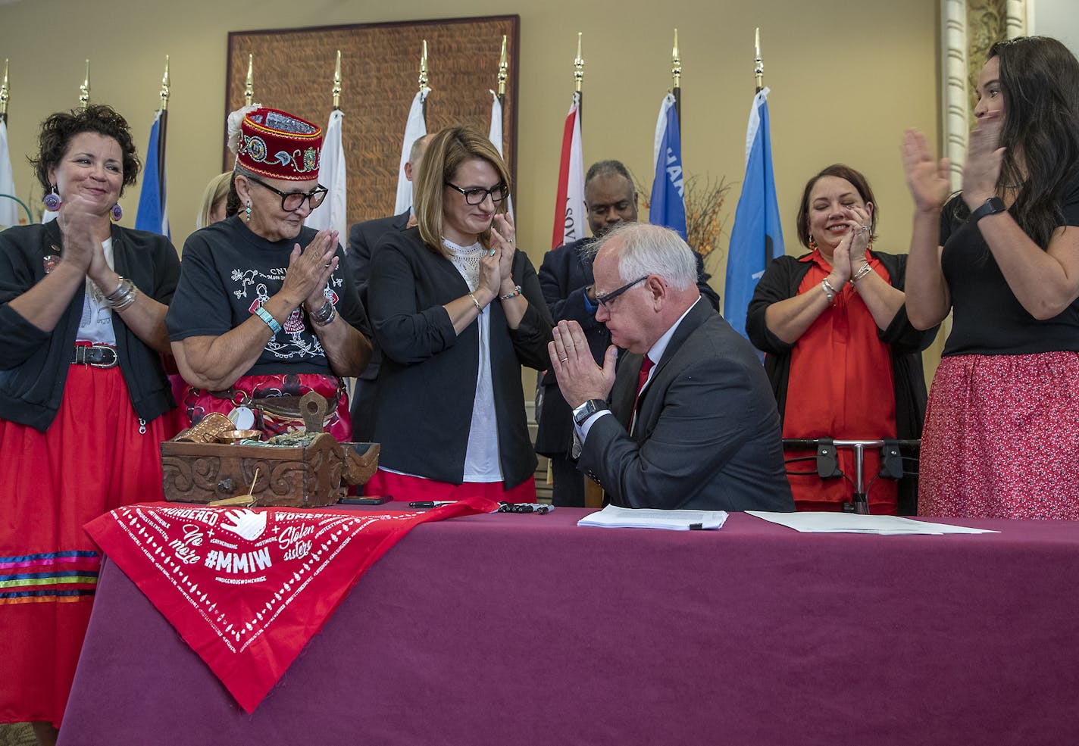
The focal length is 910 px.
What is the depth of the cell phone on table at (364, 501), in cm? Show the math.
Edge pixels: (339, 499), (389, 500)
Real span ≈ 10.3 cm
Apparent span = √((389 − 339)² + (500 − 499)²) = 50 px
Depth = focal length × real span ÷ apparent span = 910 × 10.3 ÷ 50 = 187.5 cm
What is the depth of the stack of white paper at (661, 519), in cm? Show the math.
Edge pixels: (585, 516), (725, 522)
Real span ≈ 23.5 cm
Apparent span = √((725 − 585)² + (522 − 516)²) = 140 px
Depth = focal length × real span ÷ apparent span = 910 × 23.5 ÷ 140 = 152.8 cm
